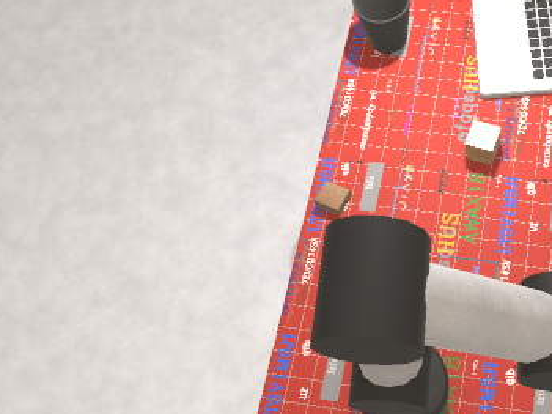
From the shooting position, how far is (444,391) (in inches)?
35.52

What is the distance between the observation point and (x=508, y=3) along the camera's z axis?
1.153 meters

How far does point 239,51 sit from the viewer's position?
223.5 centimetres

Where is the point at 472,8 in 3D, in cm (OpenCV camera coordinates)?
(31.4, -31.9, 116.7)

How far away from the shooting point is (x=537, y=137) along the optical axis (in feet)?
3.460

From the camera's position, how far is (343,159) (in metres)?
1.118

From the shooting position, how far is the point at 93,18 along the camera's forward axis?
2421 millimetres

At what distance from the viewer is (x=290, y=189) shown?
199.6 cm

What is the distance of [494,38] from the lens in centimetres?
113.2

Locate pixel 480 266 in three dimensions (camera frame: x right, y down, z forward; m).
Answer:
(0.279, 0.082, 0.994)

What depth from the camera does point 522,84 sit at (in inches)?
42.72
